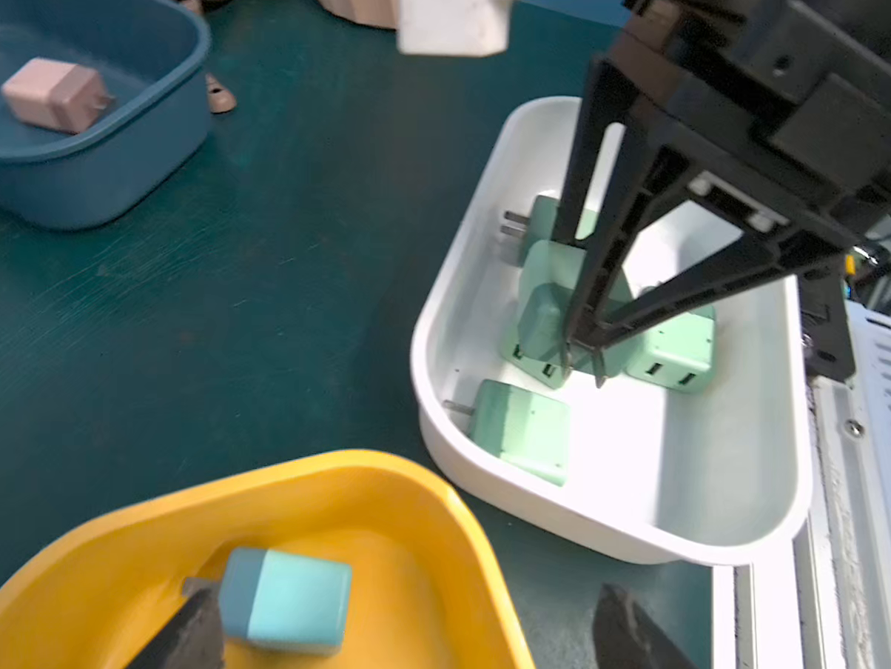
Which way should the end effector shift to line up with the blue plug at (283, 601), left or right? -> left
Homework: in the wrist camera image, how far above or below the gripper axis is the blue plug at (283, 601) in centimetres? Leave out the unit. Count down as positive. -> 7.2
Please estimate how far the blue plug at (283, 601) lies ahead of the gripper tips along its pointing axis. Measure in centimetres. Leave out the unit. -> 4.4
